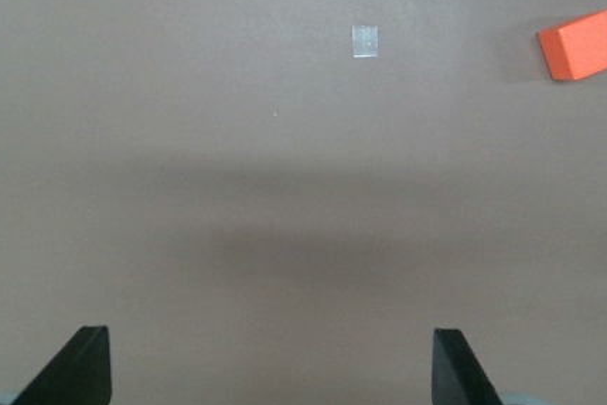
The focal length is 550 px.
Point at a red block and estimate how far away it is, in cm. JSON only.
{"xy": [583, 46], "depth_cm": 48.7}
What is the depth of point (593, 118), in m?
0.533
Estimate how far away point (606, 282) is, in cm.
55.2
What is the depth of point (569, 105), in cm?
53.2
